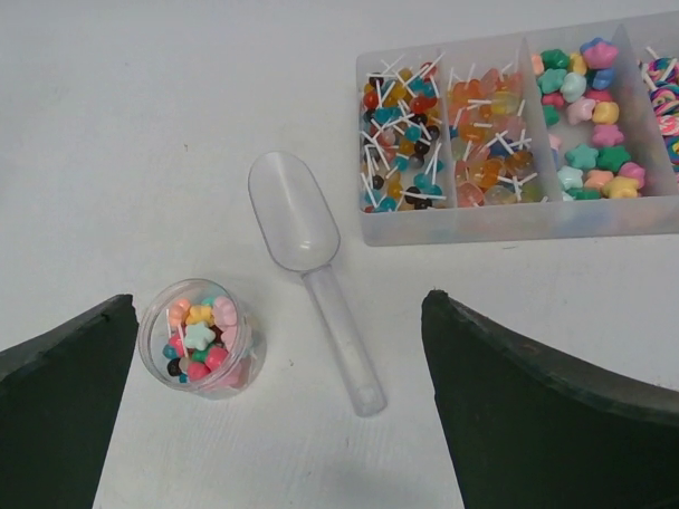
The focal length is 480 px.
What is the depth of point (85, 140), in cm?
56.3
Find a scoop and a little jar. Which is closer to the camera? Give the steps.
Scoop: pixel (289, 204), depth ≈ 45.1 cm
Little jar: pixel (193, 308), depth ≈ 37.8 cm
Comparison: 37.8 < 45.1
Closer: little jar
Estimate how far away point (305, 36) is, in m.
0.550
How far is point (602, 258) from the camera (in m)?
0.365
